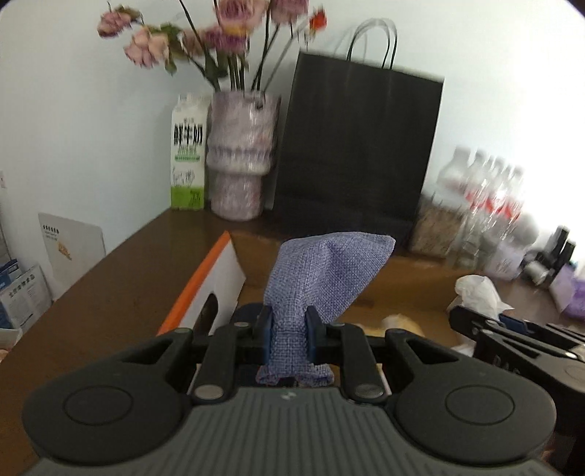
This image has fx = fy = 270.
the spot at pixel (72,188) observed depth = 68.0 cm
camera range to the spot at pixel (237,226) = 50.7 cm
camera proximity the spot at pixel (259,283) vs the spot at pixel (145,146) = The spot at pixel (259,283)
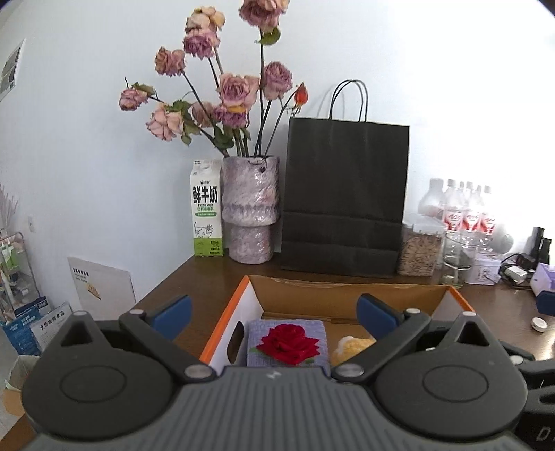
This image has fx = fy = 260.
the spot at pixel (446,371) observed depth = 5.0 cm
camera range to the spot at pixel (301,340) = 25.0 cm
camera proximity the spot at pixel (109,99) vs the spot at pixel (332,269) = The spot at pixel (332,269)
